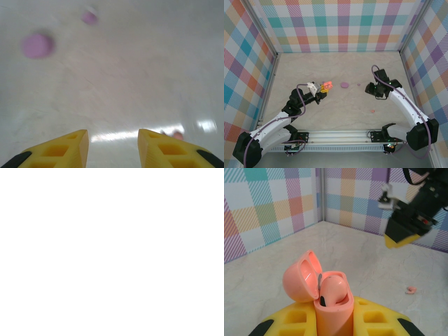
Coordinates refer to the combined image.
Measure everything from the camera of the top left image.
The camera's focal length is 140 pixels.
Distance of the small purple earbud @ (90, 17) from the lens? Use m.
0.226 m.
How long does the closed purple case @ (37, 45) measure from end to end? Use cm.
6.1 cm.
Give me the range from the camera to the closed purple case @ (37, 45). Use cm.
24.4 cm.
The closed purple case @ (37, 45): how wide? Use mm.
43 mm.
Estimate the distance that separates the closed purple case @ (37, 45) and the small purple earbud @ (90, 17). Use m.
0.107 m.
